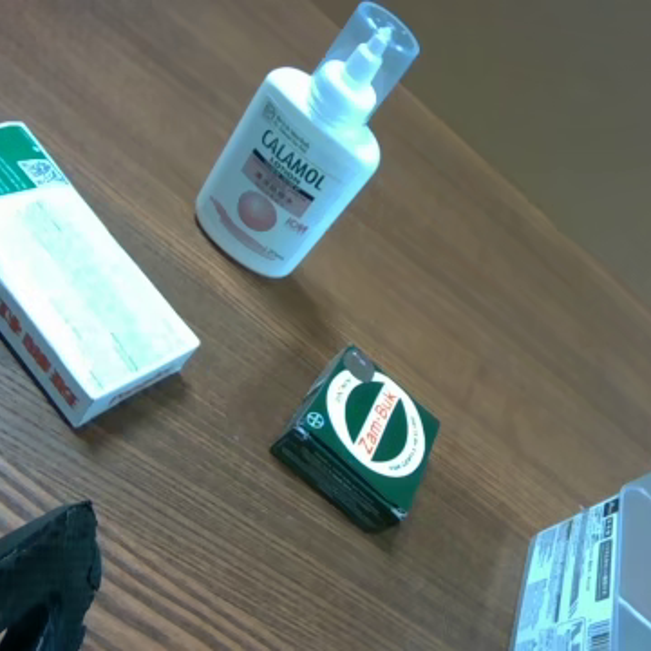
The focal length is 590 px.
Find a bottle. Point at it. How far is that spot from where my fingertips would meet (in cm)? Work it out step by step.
Where the fingertips would meet: at (378, 535), depth: about 9.5 cm
Bottle: at (297, 163), depth: about 26.0 cm
Ahead = object depth - fingertip depth = 26.0 - 9.5 = 16.5 cm
Right of the fingertips: about -3.8 cm
Down from the fingertips: about -10.6 cm
Total distance = sqrt(ahead^2 + right^2 + down^2) = sqrt(16.5^2 + (-3.8)^2 + (-10.6)^2) = 20.0 cm
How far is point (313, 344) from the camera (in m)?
0.309
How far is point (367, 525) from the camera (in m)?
0.259
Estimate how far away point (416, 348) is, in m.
0.361
